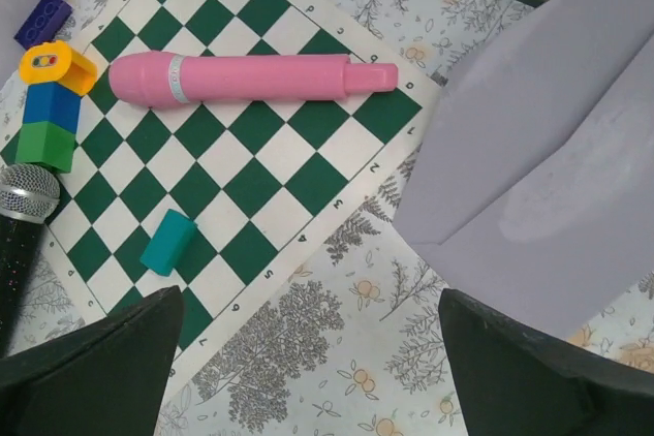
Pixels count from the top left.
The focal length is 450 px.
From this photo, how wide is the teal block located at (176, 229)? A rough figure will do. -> 3 centimeters.
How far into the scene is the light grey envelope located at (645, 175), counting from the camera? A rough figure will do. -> 24 centimeters.
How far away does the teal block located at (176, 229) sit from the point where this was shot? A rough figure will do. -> 35 centimeters.
